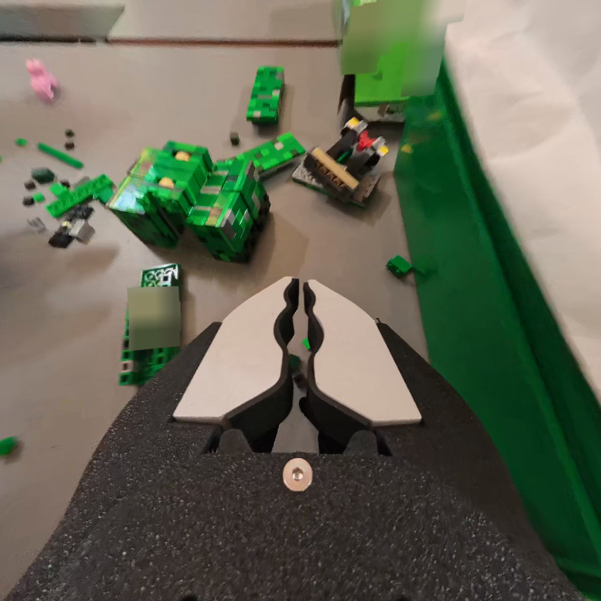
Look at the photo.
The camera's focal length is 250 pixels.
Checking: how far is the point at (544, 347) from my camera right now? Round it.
3 in
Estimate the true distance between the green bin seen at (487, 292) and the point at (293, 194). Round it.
8 in
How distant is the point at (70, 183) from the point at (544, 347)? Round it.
15 in
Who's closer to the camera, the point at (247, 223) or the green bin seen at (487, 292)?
the green bin seen at (487, 292)
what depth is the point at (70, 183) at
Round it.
10 in
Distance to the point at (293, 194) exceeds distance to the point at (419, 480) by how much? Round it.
8 in
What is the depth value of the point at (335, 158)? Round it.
10 in
